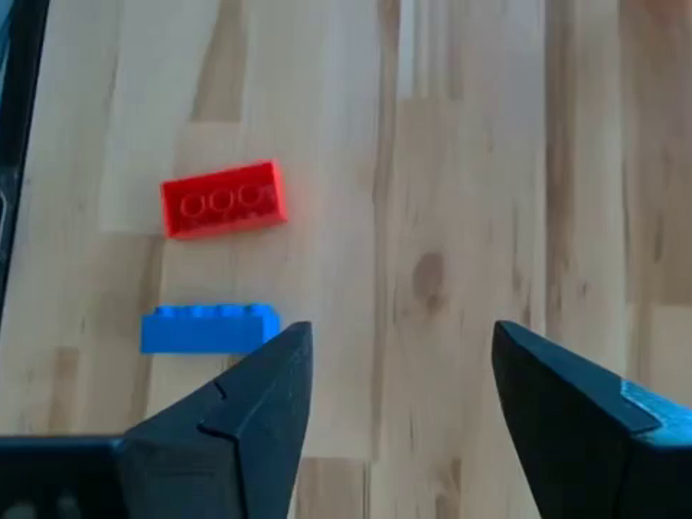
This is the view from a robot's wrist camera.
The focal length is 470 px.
- Which one is farther, camera-wise: the blue block at (206,330) or the surface at (539,436)?
Options: the blue block at (206,330) | the surface at (539,436)
- the blue block at (206,330)
- Which one is farther, camera-wise: the surface at (273,430) or the red block at (224,201)?
Options: the red block at (224,201) | the surface at (273,430)
- the red block at (224,201)
- Say the depth of the surface at (114,286).
Options: 37.0 inches | 10.8 inches | 20.0 inches | 68.5 inches
- 10.8 inches
- So how far away from us is the surface at (552,136) in this picture?
Options: 2.5 inches | 10.5 inches | 5.1 inches | 1.2 inches
- 10.5 inches
- Distance of the red block at (224,201) relative to the blue block at (206,330)?
Options: 8.2 inches | 2.7 inches | 4.7 inches
- 2.7 inches
- How far does the surface at (270,105) lie from the point of view of this shot?
Options: 5.8 inches | 11.2 inches
- 11.2 inches
- How far away from the viewer does the surface at (137,260) sit?
Options: 21.2 inches | 41.2 inches | 10.9 inches | 80.0 inches
- 10.9 inches
